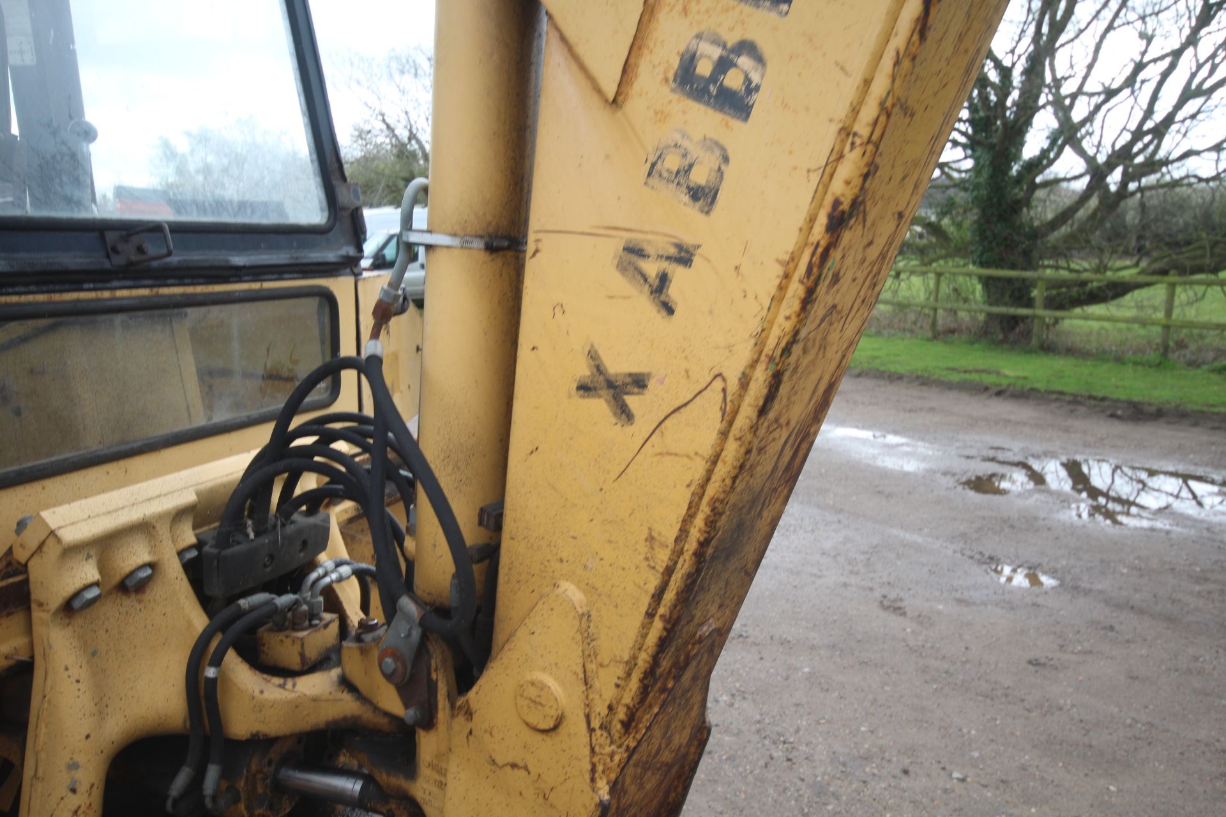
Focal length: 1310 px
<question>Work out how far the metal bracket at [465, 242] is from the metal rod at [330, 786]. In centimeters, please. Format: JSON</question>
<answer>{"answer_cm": 87.5}</answer>
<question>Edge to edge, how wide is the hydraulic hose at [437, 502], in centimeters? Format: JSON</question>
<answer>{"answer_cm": 2.3}</answer>
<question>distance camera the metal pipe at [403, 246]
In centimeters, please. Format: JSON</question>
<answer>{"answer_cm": 189.7}</answer>
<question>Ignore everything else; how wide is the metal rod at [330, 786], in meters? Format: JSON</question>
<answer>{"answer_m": 0.050}</answer>
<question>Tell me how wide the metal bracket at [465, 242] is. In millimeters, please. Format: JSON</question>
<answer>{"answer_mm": 19}</answer>
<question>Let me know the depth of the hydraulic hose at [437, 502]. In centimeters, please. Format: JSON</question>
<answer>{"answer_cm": 182.2}</answer>
